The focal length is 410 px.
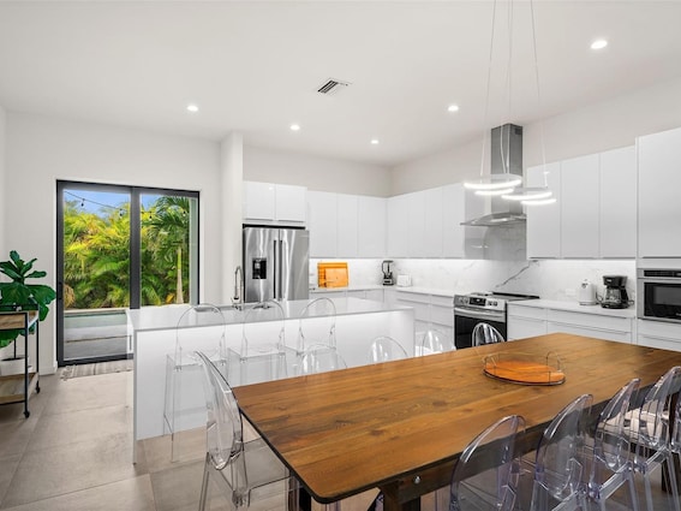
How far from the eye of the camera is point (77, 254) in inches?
206

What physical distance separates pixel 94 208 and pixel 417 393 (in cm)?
508

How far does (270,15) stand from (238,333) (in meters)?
2.37

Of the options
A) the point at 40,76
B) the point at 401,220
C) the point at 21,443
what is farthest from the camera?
the point at 401,220

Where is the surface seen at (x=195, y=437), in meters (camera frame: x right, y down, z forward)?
(-1.13, 1.41, 3.23)

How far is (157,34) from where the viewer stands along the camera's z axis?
120 inches

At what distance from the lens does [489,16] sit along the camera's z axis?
2.75 metres

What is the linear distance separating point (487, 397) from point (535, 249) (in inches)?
125

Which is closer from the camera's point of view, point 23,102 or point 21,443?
point 21,443

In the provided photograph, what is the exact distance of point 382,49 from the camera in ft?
10.5

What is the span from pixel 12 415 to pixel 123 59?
10.4 ft

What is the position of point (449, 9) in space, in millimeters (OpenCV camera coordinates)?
(715, -1608, 2686)

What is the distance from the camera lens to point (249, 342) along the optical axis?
3.46m

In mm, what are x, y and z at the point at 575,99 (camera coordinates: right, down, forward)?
(2387, -1581, 4148)

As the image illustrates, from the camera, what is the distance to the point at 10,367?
4083 millimetres

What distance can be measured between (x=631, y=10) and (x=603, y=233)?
77.5 inches

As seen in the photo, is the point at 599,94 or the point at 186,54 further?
the point at 599,94

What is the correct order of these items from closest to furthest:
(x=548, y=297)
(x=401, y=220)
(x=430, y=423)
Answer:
(x=430, y=423) < (x=548, y=297) < (x=401, y=220)

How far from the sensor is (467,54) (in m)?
3.28

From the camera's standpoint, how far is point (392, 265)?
723cm

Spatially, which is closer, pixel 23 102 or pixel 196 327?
pixel 196 327

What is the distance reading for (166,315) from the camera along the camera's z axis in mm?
3393

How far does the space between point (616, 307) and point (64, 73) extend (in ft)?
18.0
